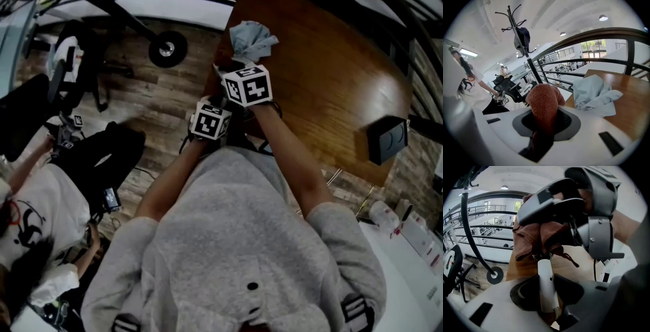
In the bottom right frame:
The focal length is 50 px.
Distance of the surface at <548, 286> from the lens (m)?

Its depth is about 0.064 meters.

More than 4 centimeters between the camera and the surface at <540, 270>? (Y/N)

Y

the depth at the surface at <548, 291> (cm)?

Close to 6.0 centimeters.

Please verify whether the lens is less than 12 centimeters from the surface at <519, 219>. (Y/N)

Y

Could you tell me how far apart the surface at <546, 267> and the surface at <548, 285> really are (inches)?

Close to 1.2 inches.

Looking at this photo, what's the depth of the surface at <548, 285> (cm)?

The surface at <548, 285> sits about 6.5 centimeters away.

